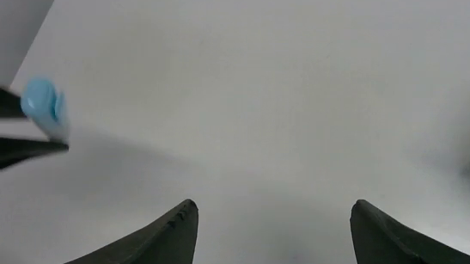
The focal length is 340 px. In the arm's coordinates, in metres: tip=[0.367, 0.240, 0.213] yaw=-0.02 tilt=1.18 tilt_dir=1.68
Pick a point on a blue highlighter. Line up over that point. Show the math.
Blue highlighter: pixel (43, 105)
Going straight down, the gripper lands at: (342, 241)
Gap right in the picture ≈ -0.138 m
Gap up in the picture ≈ 0.066 m
Picture right, in the arm's axes = (cos(yaw), sin(yaw)) = (cos(-0.02), sin(-0.02)) = (1.000, -0.020)
Picture up, in the arm's axes = (-sin(yaw), cos(yaw)) = (0.020, 1.000)
Move = gap right × picture right + gap up × picture up = -0.138 × (1.000, -0.020) + 0.066 × (0.020, 1.000) = (-0.137, 0.069) m
New position = tip + move = (0.367, 0.240) + (-0.137, 0.069) = (0.230, 0.309) m
Distance to move = √((-0.137)² + 0.069²) = 0.153 m
Lined up before moving (within 0.02 m)? 0.153 ≥ 0.02, so no
